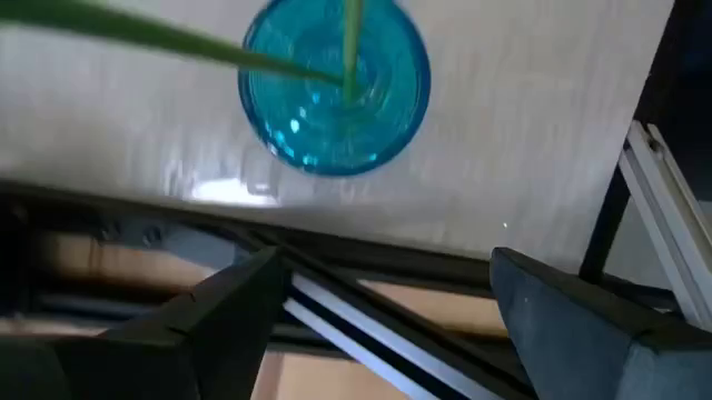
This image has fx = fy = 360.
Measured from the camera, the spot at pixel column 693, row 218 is 18.6 cm away.
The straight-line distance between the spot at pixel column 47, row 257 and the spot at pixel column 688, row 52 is 39.4 cm.
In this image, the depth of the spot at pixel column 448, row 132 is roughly 21.7 cm.
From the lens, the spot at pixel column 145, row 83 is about 19.2 cm away.
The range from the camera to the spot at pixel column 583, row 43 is 21.4 cm.
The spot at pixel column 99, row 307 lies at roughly 19.8 cm from the camera.
